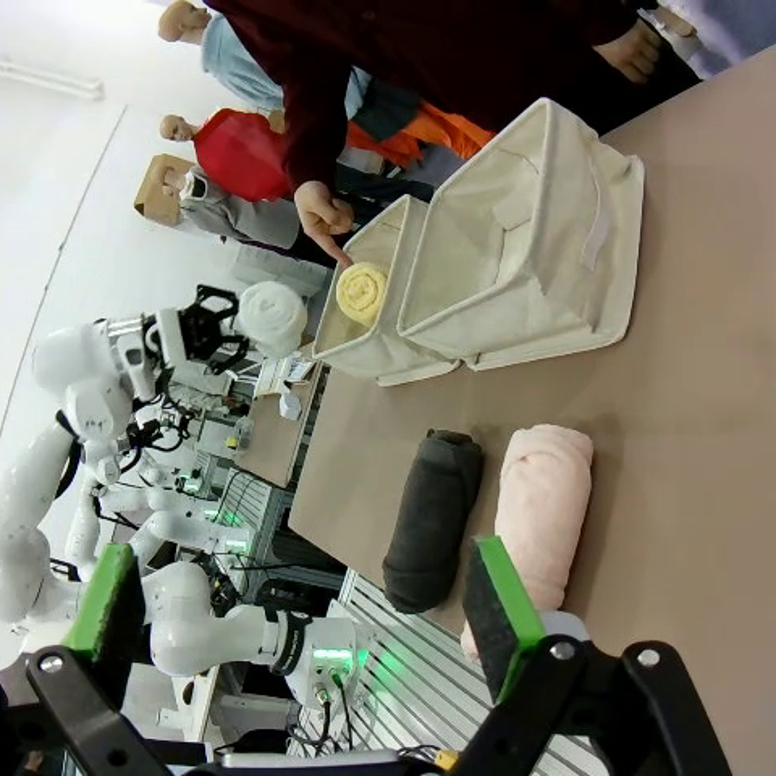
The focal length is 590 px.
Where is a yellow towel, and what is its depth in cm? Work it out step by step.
Position in the image: (361, 291)
Endpoints: (351, 318), (369, 264)
Span in the image = sqrt((369 - 351)**2 + (318 - 264)**2) = 57 px
Real span ~ 7.8 cm
Depth = focal length * real span / span in the image = 590 * 7.8 / 57 = 80.7 cm
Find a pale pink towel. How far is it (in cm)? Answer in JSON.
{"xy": [544, 493], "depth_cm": 45.9}
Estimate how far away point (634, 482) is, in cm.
43.9
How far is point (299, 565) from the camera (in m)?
2.087
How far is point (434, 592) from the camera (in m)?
0.623
